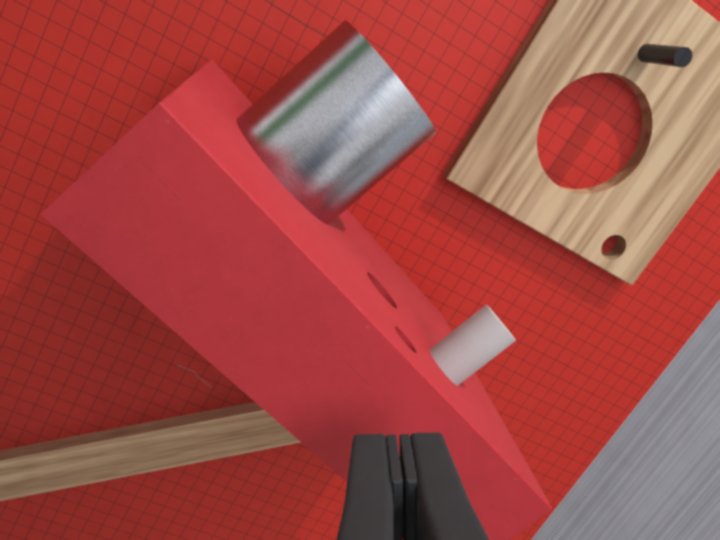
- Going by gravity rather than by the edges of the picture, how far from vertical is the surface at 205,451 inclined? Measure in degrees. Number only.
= 90
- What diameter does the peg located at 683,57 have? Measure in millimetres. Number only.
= 8
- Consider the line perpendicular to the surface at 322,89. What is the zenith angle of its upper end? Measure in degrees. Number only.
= 38
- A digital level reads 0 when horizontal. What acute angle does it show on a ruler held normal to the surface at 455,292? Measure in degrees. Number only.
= 90
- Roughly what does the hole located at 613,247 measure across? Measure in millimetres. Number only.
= 13
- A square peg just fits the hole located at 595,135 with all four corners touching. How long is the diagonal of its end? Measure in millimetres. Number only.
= 54
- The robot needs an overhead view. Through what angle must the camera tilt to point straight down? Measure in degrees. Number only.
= 23
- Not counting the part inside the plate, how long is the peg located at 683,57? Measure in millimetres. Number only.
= 27
